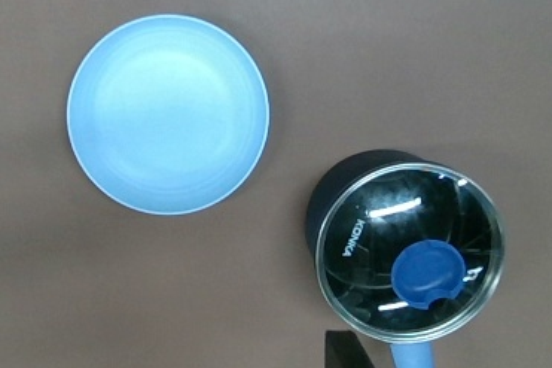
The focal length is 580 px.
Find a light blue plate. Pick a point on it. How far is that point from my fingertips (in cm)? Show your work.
Where the fingertips would meet: at (156, 343), depth ≈ 16.4 cm
Light blue plate: at (168, 105), depth ≈ 58.6 cm
Ahead = object depth - fingertip depth = 58.6 - 16.4 = 42.2 cm
Right of the fingertips ≈ -1.5 cm
Down from the fingertips ≈ -8.9 cm
Distance = √(ahead² + right² + down²) = √(42.2² + (-1.5)² + (-8.9)²) = 43.2 cm
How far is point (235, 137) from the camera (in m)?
0.590
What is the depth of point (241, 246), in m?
0.610
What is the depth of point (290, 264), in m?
0.611
